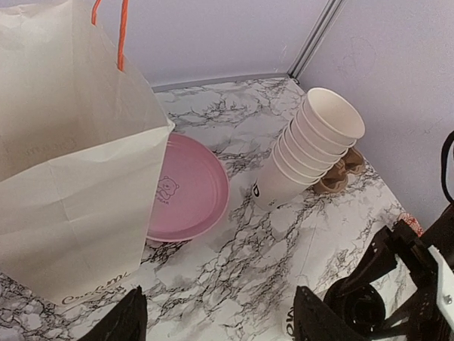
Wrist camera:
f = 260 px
Query: Moving the paper cup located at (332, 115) which way, left or right, would make it more off-centre in the picture?
Result: right
Query: If the image were rotated a full 360 degrees, which side would the bag located at (45, 226) be on, right or left?
Result: left
